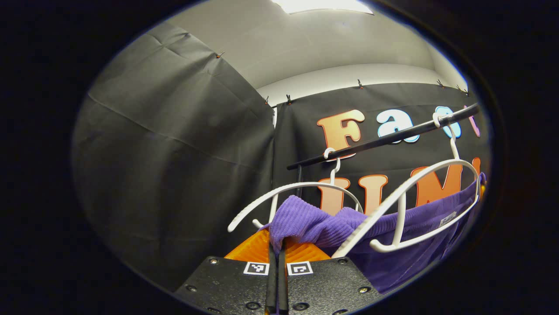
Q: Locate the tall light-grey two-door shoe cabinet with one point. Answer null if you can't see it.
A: null
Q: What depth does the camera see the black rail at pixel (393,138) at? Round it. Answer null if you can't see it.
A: 0.18 m
